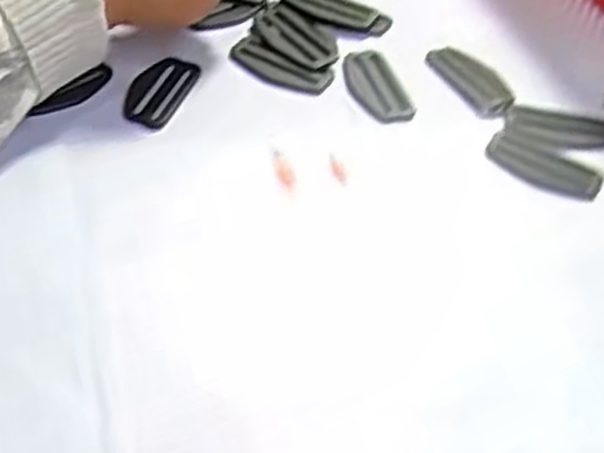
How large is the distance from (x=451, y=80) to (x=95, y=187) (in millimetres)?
225

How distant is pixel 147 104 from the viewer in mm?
463

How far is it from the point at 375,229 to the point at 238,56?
0.486 feet

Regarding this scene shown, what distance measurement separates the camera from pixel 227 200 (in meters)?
0.416

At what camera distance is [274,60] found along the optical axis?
50.4 cm

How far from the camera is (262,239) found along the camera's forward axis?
0.406 metres

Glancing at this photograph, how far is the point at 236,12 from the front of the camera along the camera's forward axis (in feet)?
1.758

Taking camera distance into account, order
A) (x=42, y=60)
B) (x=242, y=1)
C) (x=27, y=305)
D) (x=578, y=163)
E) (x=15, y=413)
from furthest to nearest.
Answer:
1. (x=242, y=1)
2. (x=578, y=163)
3. (x=42, y=60)
4. (x=27, y=305)
5. (x=15, y=413)

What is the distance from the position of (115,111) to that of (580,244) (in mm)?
249

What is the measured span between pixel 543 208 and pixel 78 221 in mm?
235

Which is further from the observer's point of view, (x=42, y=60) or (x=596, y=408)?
(x=42, y=60)

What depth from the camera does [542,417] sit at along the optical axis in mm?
356

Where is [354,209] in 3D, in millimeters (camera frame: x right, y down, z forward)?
(26, -8, 431)

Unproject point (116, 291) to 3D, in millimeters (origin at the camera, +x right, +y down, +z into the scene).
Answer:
(-82, 29, 375)

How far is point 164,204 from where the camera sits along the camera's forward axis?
409 mm

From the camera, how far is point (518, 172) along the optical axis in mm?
469

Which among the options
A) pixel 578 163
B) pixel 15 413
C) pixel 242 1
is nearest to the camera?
pixel 15 413

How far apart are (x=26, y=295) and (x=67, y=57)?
0.127 m

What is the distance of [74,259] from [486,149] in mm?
230

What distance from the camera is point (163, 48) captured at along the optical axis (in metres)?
0.500

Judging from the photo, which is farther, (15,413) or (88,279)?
(88,279)

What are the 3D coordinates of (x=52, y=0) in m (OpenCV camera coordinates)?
(-0.122, -0.110, 0.415)

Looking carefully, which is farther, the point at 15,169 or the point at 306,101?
the point at 306,101
